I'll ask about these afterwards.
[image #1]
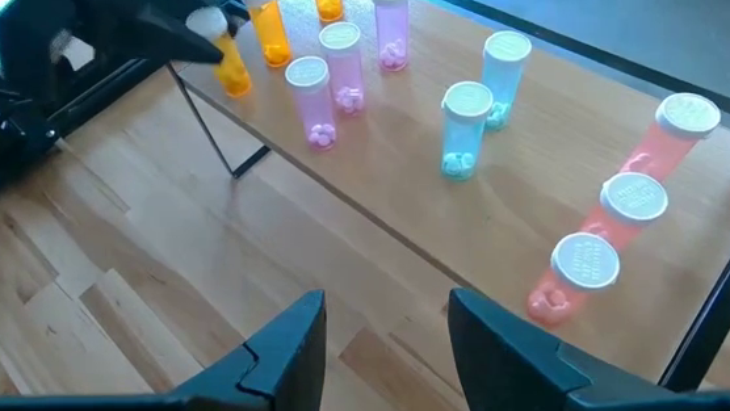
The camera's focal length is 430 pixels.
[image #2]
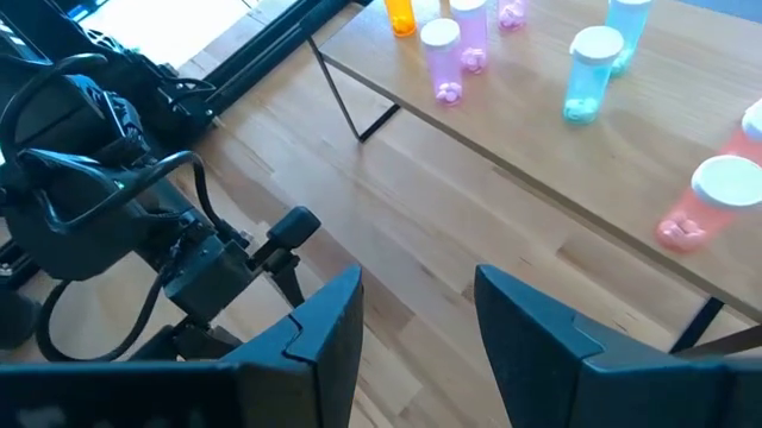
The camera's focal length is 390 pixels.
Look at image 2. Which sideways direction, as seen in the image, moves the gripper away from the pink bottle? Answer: Left.
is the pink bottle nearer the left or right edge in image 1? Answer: Right.
